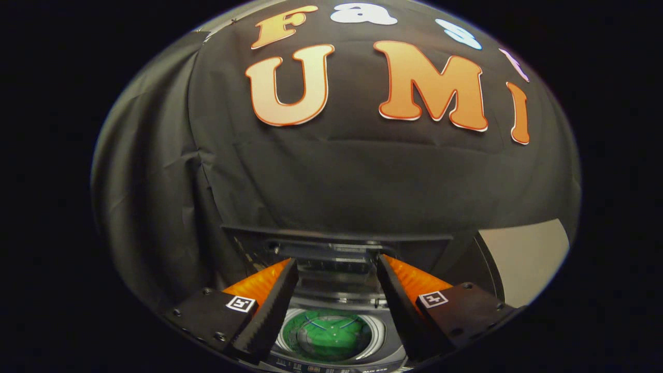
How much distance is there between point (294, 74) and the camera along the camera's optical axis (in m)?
0.369

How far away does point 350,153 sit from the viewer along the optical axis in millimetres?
489

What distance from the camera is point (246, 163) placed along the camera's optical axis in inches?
23.25

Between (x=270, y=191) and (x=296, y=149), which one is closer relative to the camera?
(x=296, y=149)

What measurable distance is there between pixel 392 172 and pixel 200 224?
78.4 centimetres

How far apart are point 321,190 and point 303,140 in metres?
0.203

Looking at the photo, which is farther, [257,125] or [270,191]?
[270,191]

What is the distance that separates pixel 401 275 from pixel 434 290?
0.034 meters

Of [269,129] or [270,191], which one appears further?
[270,191]

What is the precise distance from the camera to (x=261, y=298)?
72mm

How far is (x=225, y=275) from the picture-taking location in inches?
24.81

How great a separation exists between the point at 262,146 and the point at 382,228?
55.9 cm

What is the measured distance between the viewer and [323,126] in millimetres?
456

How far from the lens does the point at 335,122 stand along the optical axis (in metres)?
0.443

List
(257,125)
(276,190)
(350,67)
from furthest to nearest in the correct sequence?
(276,190) > (257,125) > (350,67)

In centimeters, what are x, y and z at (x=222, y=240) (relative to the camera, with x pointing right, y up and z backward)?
(-55.0, -28.2, -63.1)

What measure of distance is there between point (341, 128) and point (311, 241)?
366 millimetres

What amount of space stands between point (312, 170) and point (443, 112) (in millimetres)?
471

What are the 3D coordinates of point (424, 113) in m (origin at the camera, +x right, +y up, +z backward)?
(0.251, 0.250, -0.377)

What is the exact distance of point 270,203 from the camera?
26.36 inches

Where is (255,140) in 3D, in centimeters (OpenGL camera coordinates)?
(-29.4, 20.6, -52.9)

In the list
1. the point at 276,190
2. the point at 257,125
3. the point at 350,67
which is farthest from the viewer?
the point at 276,190

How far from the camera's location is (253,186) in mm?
650
